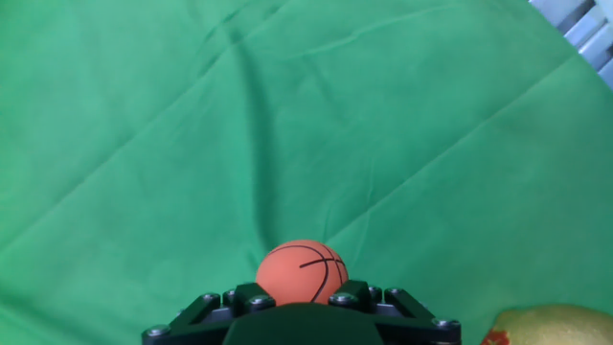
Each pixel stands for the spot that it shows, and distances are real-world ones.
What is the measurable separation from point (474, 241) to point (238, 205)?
19.8 centimetres

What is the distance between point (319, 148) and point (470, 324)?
190 mm

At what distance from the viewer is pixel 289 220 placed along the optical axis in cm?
36.7

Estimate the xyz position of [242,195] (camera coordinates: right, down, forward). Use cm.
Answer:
(-5.7, 2.3, 37.0)

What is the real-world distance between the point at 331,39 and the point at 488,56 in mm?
129

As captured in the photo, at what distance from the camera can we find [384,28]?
0.360 metres

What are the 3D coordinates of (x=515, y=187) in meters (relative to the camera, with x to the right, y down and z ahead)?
(0.167, 0.015, 0.352)

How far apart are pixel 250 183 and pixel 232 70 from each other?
98 mm

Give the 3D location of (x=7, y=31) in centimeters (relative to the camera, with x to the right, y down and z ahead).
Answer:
(-27.1, -12.3, 38.7)

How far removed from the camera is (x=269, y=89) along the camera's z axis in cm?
36.9

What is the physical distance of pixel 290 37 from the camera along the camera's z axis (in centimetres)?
36.7

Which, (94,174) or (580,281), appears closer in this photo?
(580,281)

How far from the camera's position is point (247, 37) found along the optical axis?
0.370m

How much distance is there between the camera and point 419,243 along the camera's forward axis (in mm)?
358

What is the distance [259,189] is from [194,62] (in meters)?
0.122

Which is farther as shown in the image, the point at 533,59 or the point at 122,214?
the point at 122,214

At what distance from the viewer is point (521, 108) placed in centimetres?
35.1

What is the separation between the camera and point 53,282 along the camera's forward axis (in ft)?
1.261

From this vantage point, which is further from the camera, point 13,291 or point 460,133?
point 13,291

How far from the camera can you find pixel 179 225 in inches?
14.77

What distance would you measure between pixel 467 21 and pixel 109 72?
307 millimetres
